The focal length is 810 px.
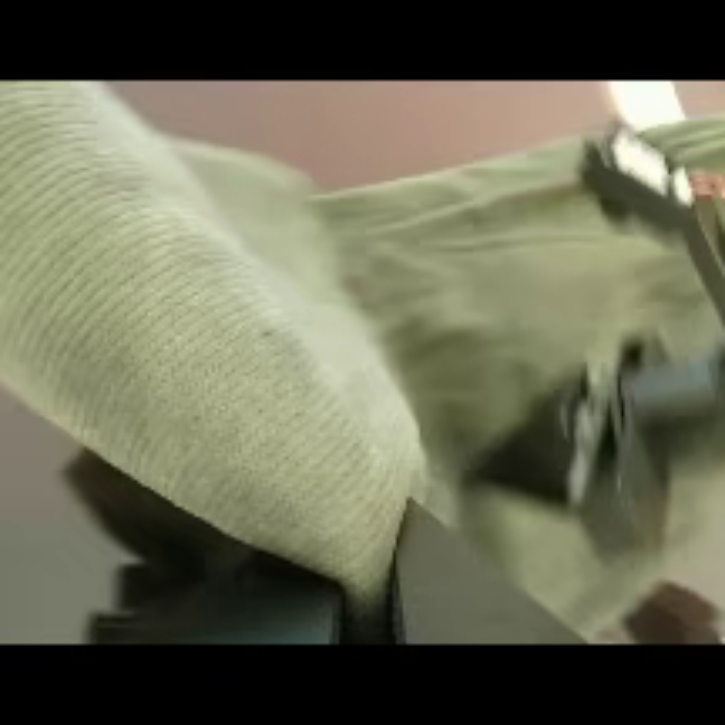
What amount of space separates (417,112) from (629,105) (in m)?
0.149

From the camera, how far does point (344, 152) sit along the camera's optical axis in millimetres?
495

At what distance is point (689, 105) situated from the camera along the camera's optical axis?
56.1 centimetres

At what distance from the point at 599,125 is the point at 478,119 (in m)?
0.085

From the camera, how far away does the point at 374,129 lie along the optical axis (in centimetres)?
50.3

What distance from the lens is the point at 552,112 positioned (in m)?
0.537

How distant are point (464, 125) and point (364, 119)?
66 mm

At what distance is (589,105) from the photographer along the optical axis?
0.545 meters

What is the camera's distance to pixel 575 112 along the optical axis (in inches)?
21.29

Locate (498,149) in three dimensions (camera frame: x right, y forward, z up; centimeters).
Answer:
(8.6, 51.8, 13.6)

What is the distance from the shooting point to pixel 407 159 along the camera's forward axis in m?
0.502

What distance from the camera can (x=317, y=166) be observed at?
48.7 cm

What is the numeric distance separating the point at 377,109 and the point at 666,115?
20.1 cm

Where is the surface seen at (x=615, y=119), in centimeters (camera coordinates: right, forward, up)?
(16.9, 54.5, 16.3)

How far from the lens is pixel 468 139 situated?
517 mm

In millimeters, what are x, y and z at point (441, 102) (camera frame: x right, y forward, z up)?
(50, 518, 166)
